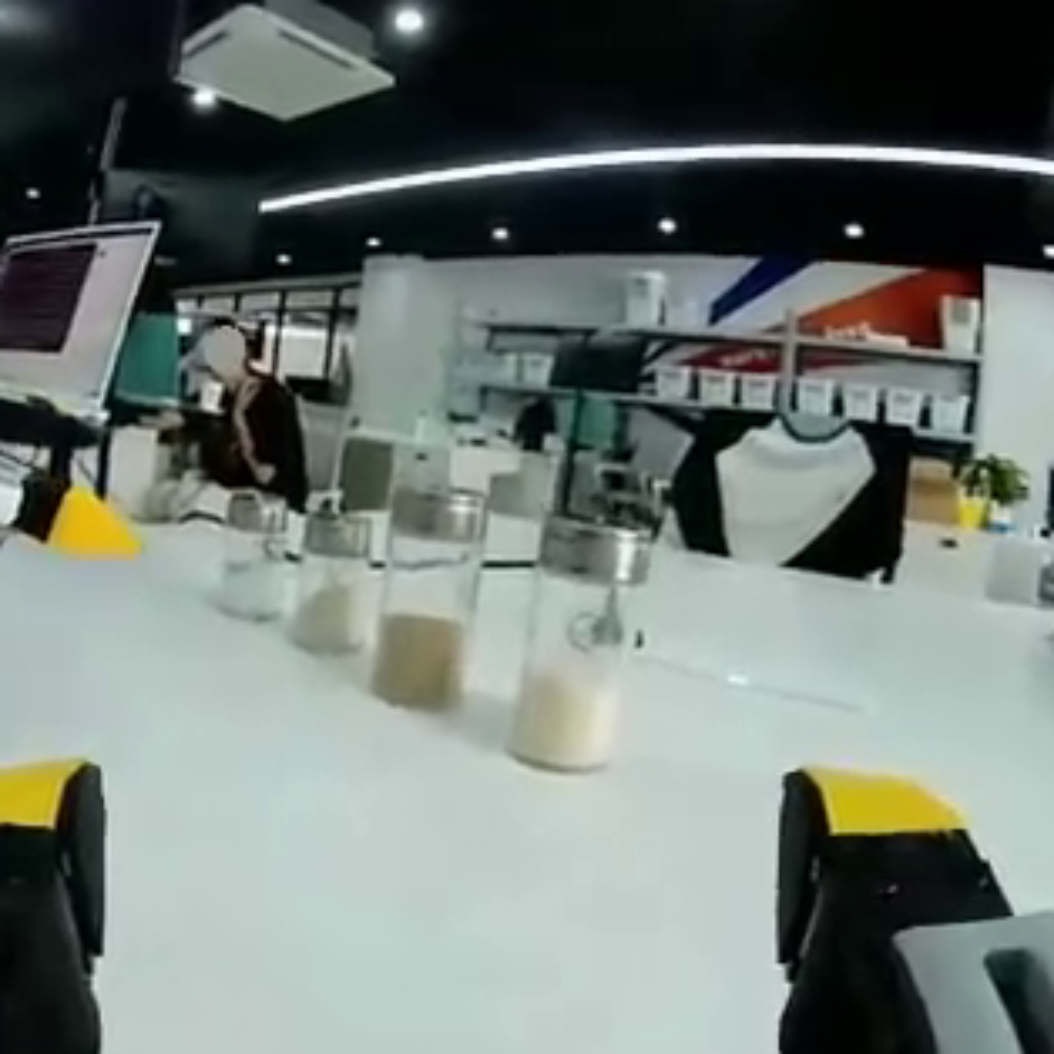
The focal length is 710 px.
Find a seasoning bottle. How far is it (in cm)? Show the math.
Location: (595, 562)
Endpoints: (533, 638), (626, 655)
Span in the image = sqrt((626 - 533)^2 + (655 - 638)^2) = 95 px
Real span: about 4.5 cm
Depth = focal length * real span / span in the image = 710 * 4.5 / 95 = 33.6 cm
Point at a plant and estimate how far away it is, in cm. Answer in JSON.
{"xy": [998, 478], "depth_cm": 232.1}
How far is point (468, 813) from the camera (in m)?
0.275
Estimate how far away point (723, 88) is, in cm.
322.2
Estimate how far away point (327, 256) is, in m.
5.954
